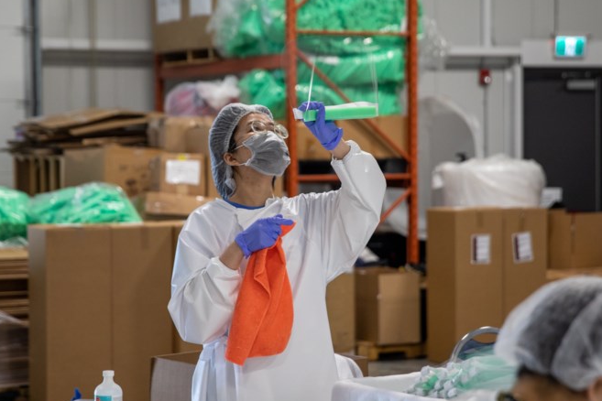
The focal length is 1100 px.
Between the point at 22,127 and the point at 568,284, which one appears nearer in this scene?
the point at 568,284

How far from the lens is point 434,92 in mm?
11325

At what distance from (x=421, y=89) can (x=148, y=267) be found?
5.72 meters

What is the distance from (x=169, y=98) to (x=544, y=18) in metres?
4.80

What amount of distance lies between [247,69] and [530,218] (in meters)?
2.42

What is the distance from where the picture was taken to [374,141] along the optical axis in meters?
8.46

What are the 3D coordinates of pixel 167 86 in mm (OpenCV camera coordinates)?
(-1237, -1055, 10107)

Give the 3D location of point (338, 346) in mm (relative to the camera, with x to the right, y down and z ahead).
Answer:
(245, 953, 7141)

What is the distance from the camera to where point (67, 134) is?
801 centimetres

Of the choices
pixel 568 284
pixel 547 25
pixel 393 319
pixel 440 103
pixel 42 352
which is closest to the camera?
pixel 568 284

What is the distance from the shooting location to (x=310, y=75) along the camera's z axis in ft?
26.5

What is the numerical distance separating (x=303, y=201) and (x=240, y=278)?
1.25 ft

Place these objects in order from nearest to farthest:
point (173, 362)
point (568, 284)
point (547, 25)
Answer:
point (568, 284)
point (173, 362)
point (547, 25)

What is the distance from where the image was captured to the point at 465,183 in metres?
8.82

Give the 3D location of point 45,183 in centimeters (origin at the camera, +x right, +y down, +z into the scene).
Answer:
(-193, -13, 822)

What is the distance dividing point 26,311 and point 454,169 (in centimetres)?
385

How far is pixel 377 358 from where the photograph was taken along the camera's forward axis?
25.2 ft

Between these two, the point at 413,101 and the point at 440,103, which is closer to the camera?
the point at 413,101

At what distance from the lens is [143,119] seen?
809 centimetres

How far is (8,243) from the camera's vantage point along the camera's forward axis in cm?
677

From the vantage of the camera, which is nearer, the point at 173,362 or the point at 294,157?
the point at 173,362

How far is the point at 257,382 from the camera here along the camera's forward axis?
3304 mm

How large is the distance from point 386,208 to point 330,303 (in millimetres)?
2439
